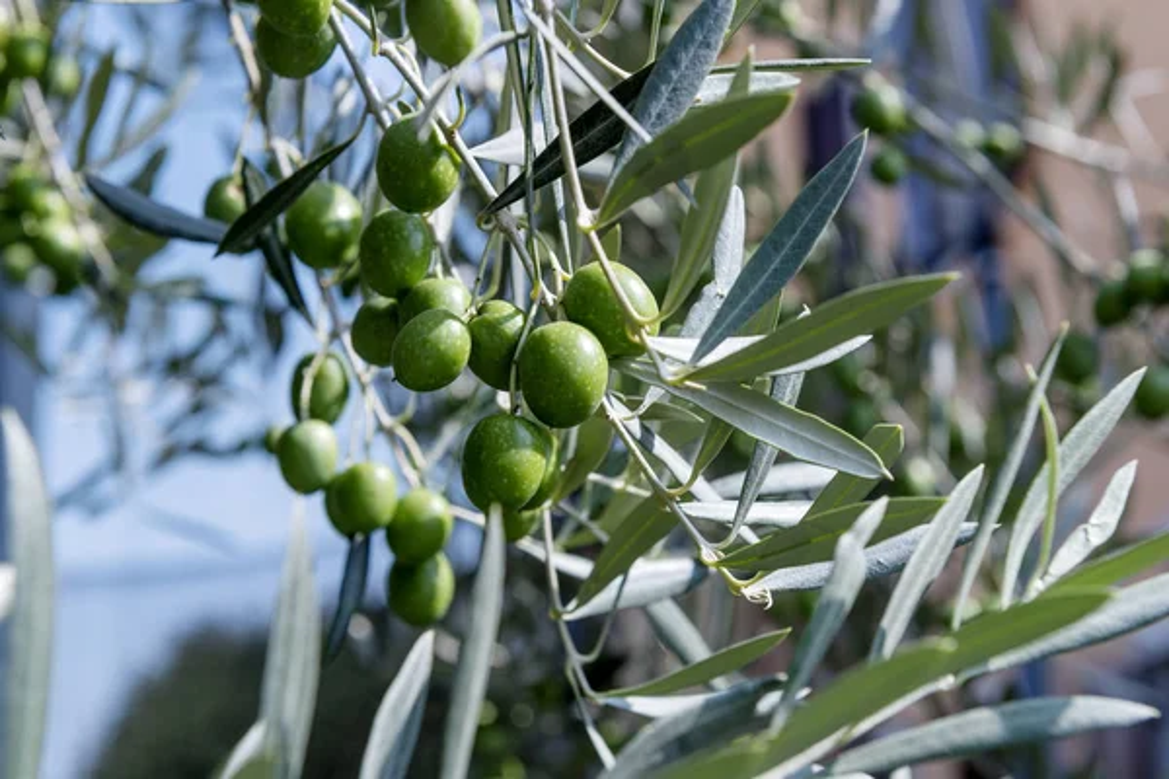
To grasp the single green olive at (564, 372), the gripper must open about 0.8in.
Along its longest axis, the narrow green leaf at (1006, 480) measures 2.3in.
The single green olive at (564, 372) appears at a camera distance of 13.2in.
